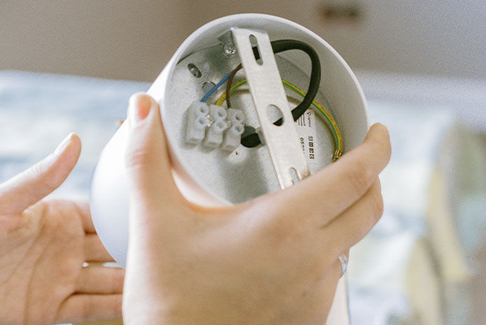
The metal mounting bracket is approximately 17 millimeters in width.
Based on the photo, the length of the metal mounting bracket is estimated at 83 millimeters.
